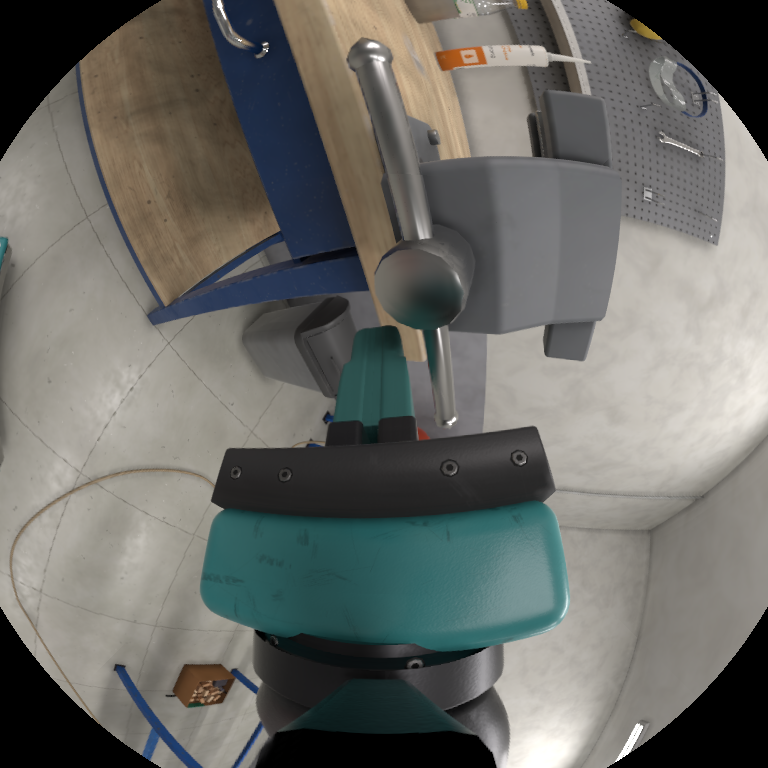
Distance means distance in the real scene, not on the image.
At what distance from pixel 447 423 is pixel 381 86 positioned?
13.5 centimetres

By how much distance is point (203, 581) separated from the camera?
0.046 meters

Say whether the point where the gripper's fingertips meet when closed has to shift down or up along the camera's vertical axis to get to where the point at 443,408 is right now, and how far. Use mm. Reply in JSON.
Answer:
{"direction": "down", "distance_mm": 24}

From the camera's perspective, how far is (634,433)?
905 millimetres

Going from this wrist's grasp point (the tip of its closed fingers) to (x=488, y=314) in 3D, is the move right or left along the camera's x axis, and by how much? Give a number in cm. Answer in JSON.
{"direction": "right", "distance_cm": 4.4}

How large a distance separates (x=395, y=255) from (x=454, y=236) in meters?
0.024

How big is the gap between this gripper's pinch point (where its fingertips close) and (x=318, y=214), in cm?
19.6

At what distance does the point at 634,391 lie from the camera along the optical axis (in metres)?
0.773

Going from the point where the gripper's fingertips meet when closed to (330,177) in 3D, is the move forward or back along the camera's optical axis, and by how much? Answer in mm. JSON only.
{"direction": "forward", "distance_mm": 62}

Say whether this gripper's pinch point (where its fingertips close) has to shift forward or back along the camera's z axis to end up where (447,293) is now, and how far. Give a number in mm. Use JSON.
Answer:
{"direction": "back", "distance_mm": 59}

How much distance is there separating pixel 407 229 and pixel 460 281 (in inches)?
0.86

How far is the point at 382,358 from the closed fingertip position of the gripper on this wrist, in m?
0.030

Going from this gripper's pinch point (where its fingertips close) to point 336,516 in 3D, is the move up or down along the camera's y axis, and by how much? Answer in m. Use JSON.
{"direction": "down", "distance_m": 0.045}

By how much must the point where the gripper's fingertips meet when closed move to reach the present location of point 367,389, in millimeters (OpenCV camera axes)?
(-5, 15, -39)

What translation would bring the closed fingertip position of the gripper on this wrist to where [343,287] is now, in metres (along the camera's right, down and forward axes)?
(-0.046, -0.097, 0.159)

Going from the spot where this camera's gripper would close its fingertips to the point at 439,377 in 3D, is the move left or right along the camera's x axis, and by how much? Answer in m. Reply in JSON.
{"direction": "right", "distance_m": 0.023}

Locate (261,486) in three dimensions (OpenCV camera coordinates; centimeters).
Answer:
(-3.4, 2.8, 6.5)

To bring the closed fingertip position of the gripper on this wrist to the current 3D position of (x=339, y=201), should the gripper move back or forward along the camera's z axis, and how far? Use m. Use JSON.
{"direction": "forward", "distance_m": 0.079}

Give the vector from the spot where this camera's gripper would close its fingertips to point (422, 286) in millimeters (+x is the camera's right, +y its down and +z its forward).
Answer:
(11, -15, -57)

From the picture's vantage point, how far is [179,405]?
0.761 metres
